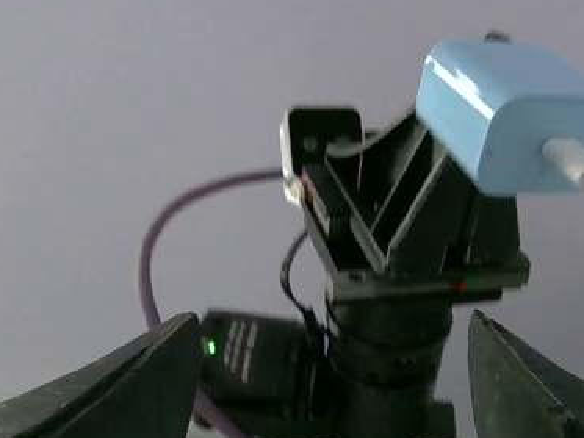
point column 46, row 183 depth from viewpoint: 72 cm
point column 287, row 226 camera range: 70 cm
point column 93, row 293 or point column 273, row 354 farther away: point column 93, row 293
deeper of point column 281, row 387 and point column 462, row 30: point column 462, row 30
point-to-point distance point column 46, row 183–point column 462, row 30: 48 cm
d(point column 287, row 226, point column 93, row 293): 25 cm
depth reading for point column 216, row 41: 65 cm
